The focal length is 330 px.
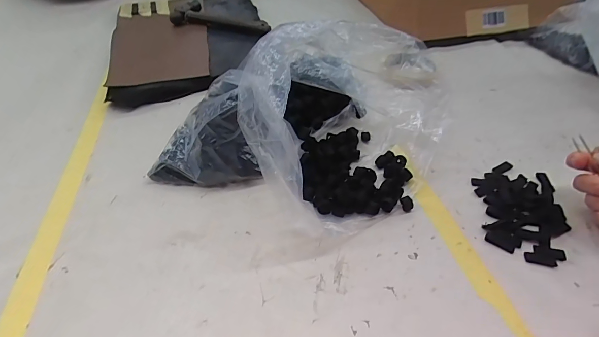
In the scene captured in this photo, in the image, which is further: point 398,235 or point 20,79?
point 20,79

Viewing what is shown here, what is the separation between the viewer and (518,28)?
642 mm

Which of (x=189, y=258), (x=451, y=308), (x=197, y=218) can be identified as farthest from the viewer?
(x=197, y=218)

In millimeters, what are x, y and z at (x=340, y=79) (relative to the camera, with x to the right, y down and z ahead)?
(53, -114, 429)

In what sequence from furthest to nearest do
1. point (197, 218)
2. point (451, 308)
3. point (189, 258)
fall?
point (197, 218) > point (189, 258) > point (451, 308)

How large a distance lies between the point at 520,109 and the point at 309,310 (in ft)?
1.44

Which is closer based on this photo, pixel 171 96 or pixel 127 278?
pixel 127 278

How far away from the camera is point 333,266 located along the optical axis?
310 mm

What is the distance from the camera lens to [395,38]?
37.2 cm

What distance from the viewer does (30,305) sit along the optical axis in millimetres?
282

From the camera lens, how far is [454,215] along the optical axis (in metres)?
0.36

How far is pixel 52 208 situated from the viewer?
1.172ft

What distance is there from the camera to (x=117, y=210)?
35.6 centimetres

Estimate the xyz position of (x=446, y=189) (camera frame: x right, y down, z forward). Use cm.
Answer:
(16.7, 2.3, 37.8)

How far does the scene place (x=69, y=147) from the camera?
16.88 inches

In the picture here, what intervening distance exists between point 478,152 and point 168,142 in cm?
38.4

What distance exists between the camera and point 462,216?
353 mm

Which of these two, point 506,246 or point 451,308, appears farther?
point 506,246

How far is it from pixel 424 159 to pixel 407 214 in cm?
8.3

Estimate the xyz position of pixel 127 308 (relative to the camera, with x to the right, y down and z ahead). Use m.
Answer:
(-0.144, 0.117, 0.279)

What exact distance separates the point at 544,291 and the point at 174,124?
0.44 m

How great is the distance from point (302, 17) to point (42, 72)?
58.9 cm

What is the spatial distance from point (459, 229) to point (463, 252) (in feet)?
0.09
